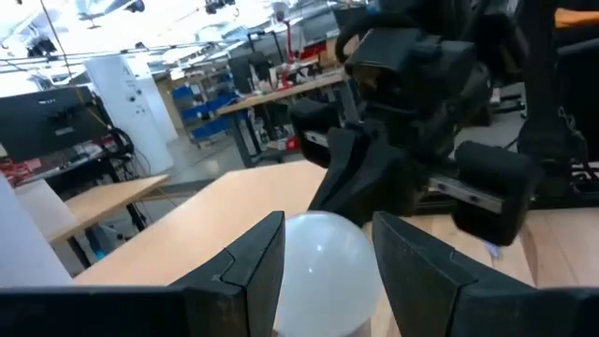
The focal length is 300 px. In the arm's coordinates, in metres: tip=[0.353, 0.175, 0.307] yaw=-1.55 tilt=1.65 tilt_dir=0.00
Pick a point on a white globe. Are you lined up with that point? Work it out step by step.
White globe: pixel (331, 286)
Where the gripper would land if it went straight down: (359, 321)
Gap right in the image ≈ -0.008 m
Gap up in the image ≈ 0.009 m
Image right, in the arm's axes = (cos(yaw), sin(yaw)) = (cos(-1.55), sin(-1.55)) = (0.021, -1.000)
Image up, in the arm's axes = (-sin(yaw), cos(yaw)) = (1.000, 0.021)
Move = gap right × image right + gap up × image up = -0.008 × (0.021, -1.000) + 0.009 × (1.000, 0.021) = (0.009, 0.008) m
Goal = tip + move = (0.353, 0.175) + (0.009, 0.008) = (0.362, 0.183) m
Distance to move = √(0.009² + 0.008²) = 0.012 m
Lined up (within 0.02 m)? 0.012 < 0.02, so yes
